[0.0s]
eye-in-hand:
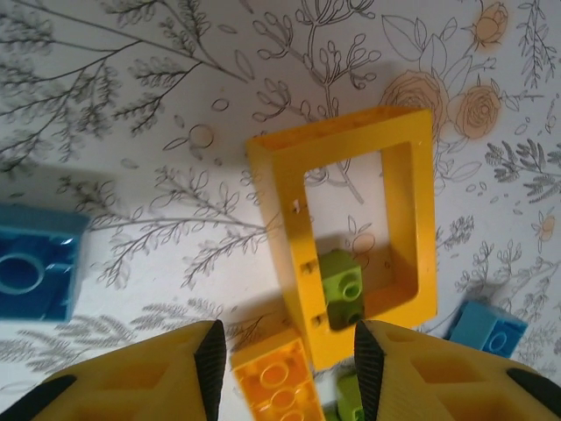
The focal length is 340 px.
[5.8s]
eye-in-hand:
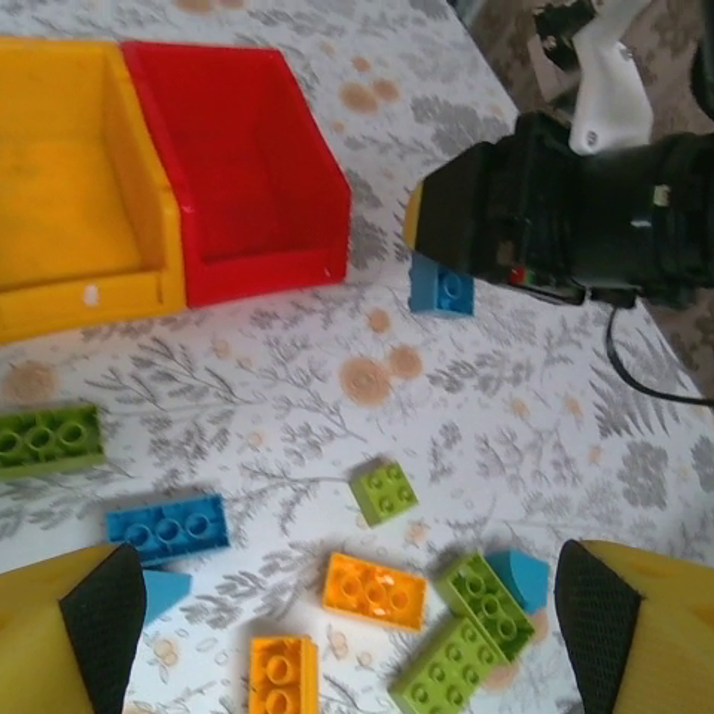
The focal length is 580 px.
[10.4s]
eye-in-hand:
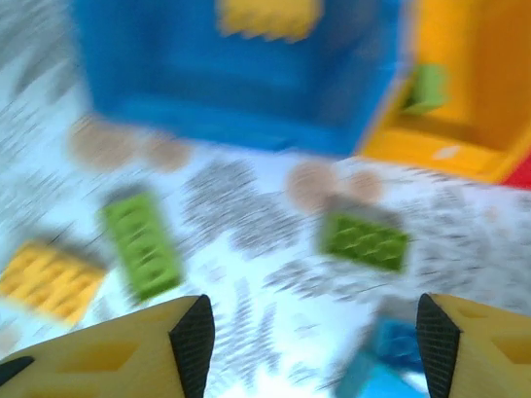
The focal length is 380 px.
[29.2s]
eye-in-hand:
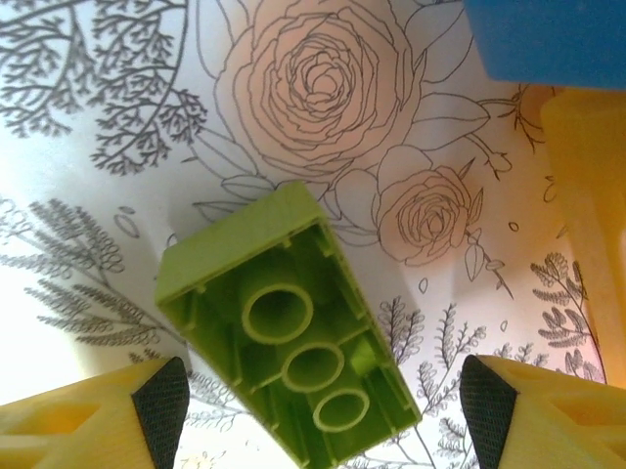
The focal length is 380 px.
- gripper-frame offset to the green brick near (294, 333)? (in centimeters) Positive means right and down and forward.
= -0.6, -2.3, -1.2
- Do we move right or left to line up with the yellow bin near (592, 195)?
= right
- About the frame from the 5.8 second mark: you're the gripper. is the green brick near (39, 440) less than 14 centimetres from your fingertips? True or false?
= false
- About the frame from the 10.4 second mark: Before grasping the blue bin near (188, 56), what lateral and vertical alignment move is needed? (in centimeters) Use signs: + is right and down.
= -8.7, -3.0
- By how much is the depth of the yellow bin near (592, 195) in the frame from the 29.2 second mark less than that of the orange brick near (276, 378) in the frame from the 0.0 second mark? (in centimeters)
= 8.6
